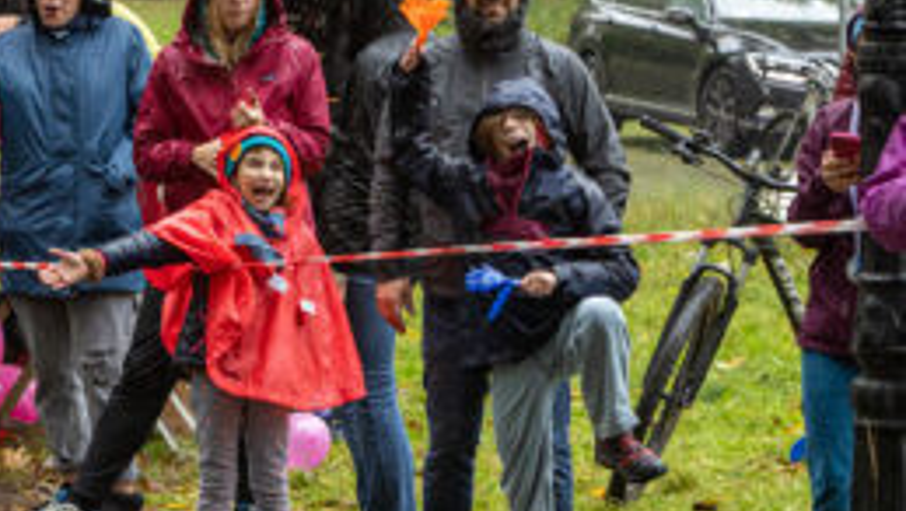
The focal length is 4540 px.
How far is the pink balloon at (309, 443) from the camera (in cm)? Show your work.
Edge pixels: (306, 412), (306, 472)
Physical size ≈ 18.2 cm
Apparent size = 472 - 412 = 60 px
Distance from the camera = focal length × physical size / apparent size = 4540 × 18.2 / 60 = 1377.1 cm
